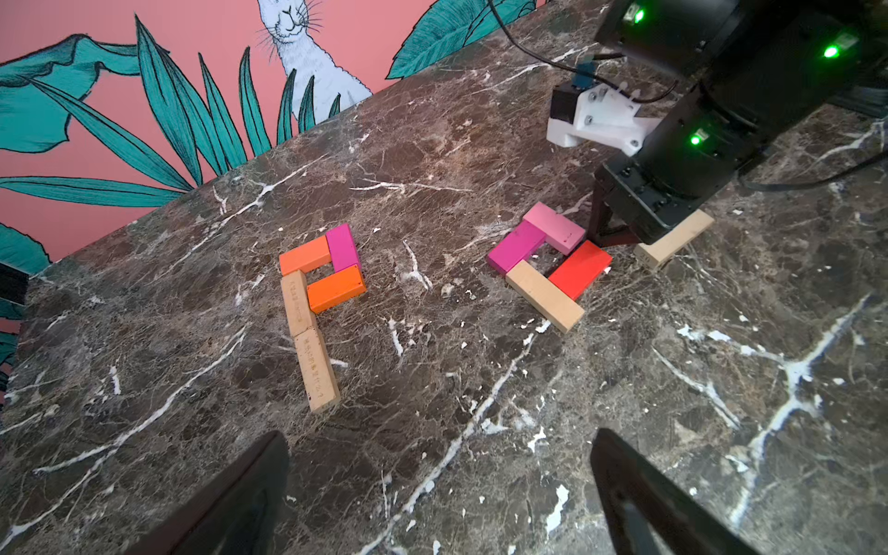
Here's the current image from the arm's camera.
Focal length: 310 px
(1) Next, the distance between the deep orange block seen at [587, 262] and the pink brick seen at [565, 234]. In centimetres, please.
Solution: Estimated: 3.7 cm.
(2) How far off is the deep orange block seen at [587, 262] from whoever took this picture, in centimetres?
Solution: Maybe 30.6 cm.
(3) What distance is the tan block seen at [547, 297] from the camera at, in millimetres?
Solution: About 296 mm.
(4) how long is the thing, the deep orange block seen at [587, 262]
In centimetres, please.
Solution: I'd put the deep orange block seen at [587, 262] at 5.8 cm.
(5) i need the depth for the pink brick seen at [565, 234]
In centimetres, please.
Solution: 32.5 cm from the camera.
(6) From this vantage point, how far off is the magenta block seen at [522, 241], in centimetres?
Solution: Roughly 33.0 cm from the viewpoint.
